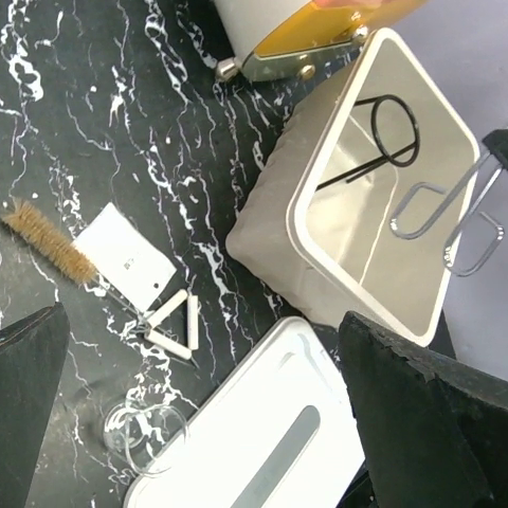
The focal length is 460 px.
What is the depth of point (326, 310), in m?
0.491
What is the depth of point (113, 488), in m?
0.414
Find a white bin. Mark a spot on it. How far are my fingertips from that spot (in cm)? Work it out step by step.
Where the fingertips would meet: pixel (199, 313), depth ≈ 14.9 cm
White bin: pixel (359, 265), depth ≈ 58.9 cm
Ahead = object depth - fingertip depth = 58.9 - 14.9 = 44.0 cm
Right of the fingertips ≈ 19.9 cm
Down from the fingertips ≈ -0.9 cm
Straight-line distance = √(ahead² + right² + down²) = √(44.0² + 19.9² + (-0.9)²) = 48.3 cm
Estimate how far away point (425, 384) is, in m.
0.089
